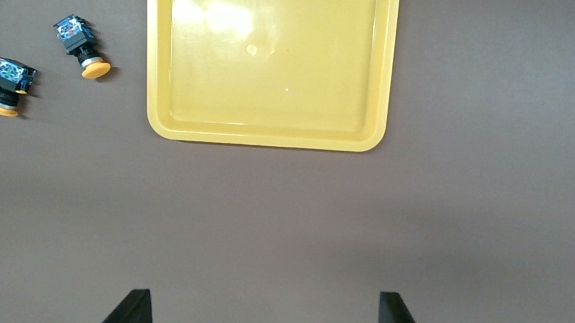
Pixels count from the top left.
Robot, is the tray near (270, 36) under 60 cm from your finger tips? Yes
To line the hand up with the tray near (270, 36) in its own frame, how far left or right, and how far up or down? Left: 1.9 cm, then up: 18.9 cm
